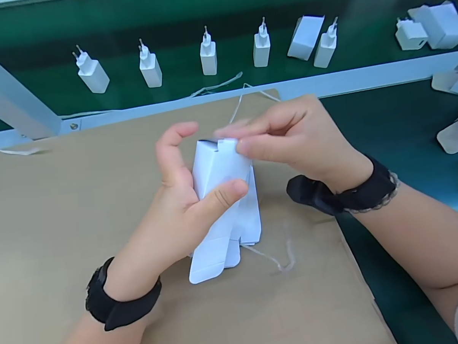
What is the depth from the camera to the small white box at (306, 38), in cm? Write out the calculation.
Edges: (312, 16), (297, 58)
True size across the line of sight ≈ 9.2 cm
Size in pixels = √((312 - 297)² + (58 - 16)²) = 45 px
Focal length ≈ 230 px
Distance = focal length × true size / size in pixels = 230 × 9.2 / 45 = 47.0 cm
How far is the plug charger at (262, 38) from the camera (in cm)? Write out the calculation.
Edges: (263, 16), (261, 67)
True size across the line of sight ≈ 9.8 cm
Size in pixels = √((263 - 261)² + (67 - 16)²) = 51 px
Distance = focal length × true size / size in pixels = 230 × 9.8 / 51 = 44.2 cm
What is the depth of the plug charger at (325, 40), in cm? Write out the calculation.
Edges: (337, 16), (321, 68)
True size across the line of sight ≈ 10.2 cm
Size in pixels = √((337 - 321)² + (68 - 16)²) = 54 px
Distance = focal length × true size / size in pixels = 230 × 10.2 / 54 = 43.4 cm
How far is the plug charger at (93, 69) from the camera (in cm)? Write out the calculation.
Edges: (72, 52), (104, 92)
True size across the line of sight ≈ 9.5 cm
Size in pixels = √((104 - 72)² + (92 - 52)²) = 51 px
Distance = focal length × true size / size in pixels = 230 × 9.5 / 51 = 42.8 cm
